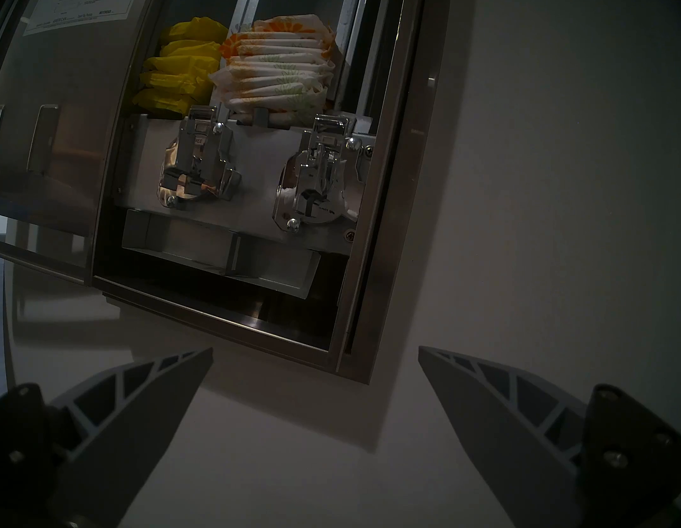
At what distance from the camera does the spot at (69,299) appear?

Roughly 36.7 cm.

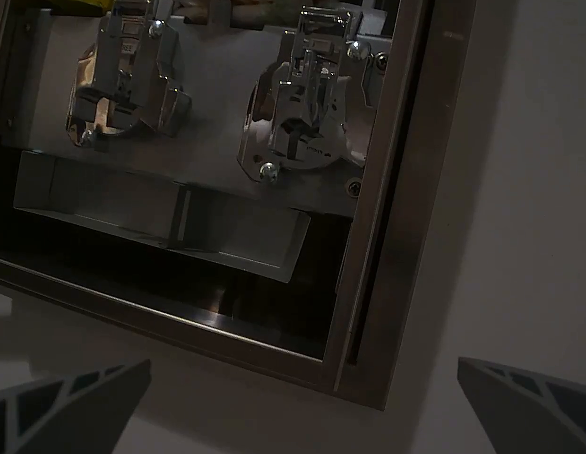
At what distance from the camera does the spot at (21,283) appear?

Roughly 30.6 cm.

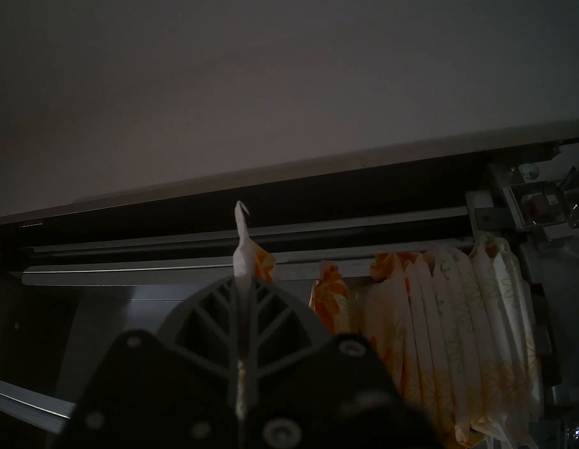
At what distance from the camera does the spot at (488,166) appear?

Roughly 19.5 cm.

